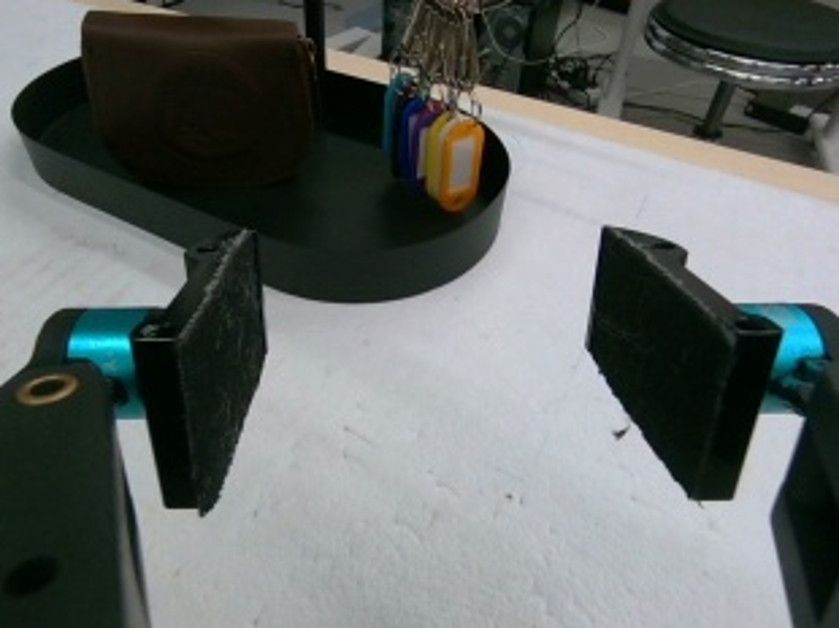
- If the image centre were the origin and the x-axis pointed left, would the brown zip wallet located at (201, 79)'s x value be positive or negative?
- Positive.
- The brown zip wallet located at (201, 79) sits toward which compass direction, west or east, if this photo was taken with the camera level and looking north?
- West.
